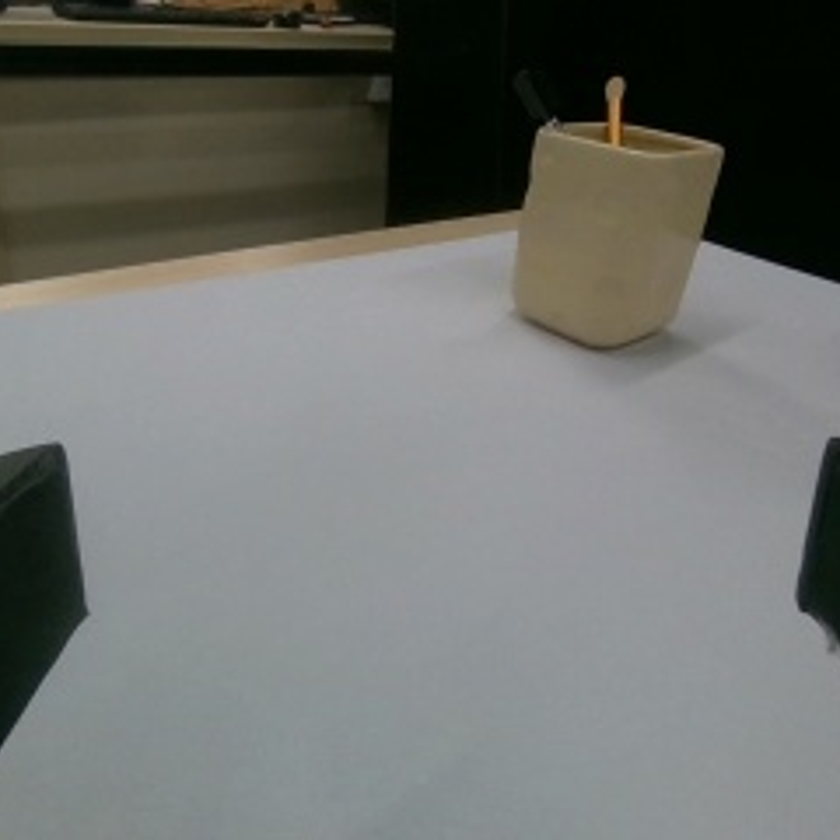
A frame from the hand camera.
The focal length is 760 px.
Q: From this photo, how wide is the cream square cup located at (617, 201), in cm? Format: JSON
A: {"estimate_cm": 9.7}
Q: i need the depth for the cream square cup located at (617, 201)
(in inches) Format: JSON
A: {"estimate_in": 15.4}
